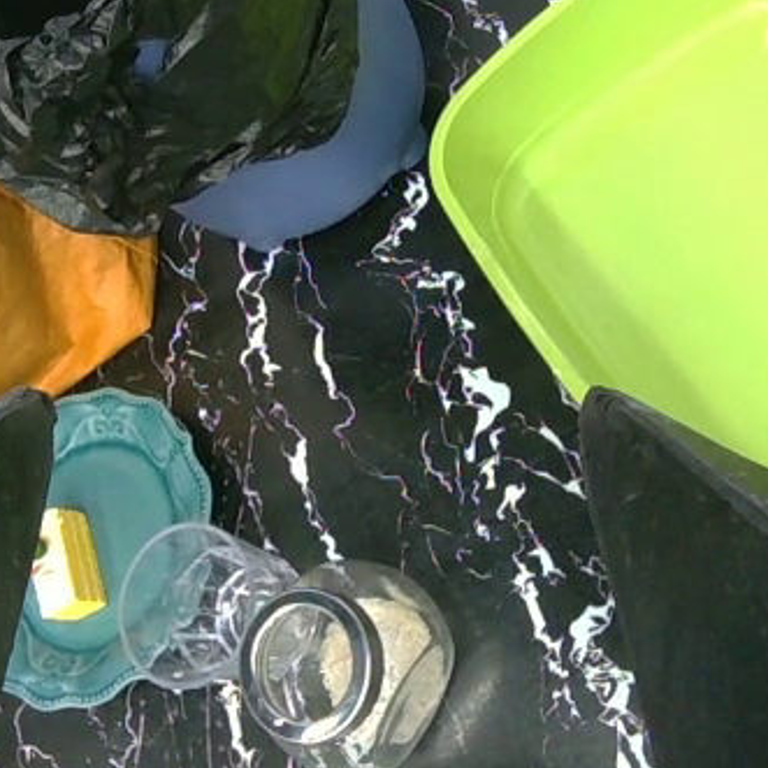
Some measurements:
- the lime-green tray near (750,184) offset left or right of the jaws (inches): right 9.6
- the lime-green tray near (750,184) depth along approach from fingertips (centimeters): 30.1
